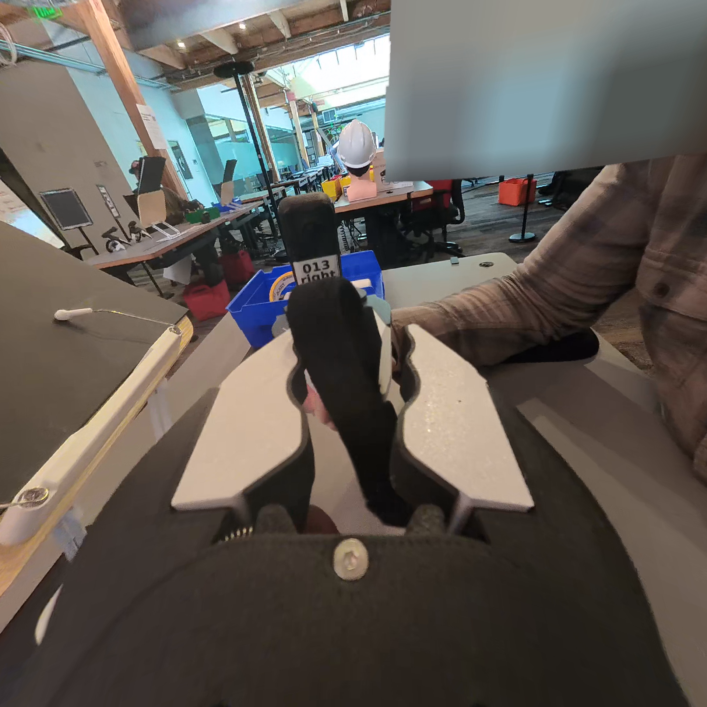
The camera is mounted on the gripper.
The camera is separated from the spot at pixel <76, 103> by 475.4 cm.
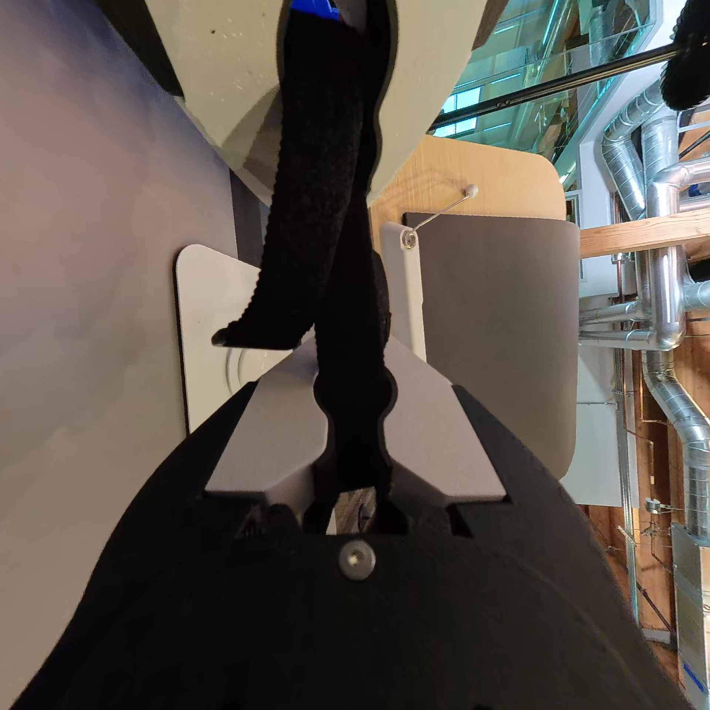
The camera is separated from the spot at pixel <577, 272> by 35.9 cm.
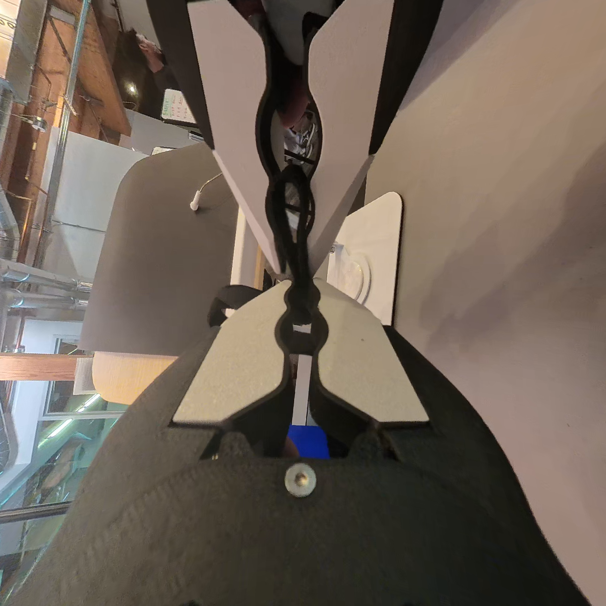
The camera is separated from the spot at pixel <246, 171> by 10.6 cm.
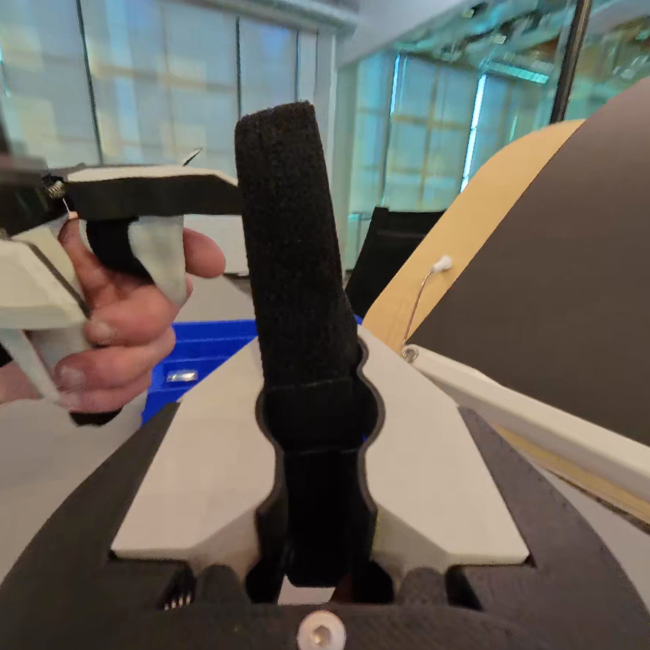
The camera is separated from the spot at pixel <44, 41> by 397.5 cm.
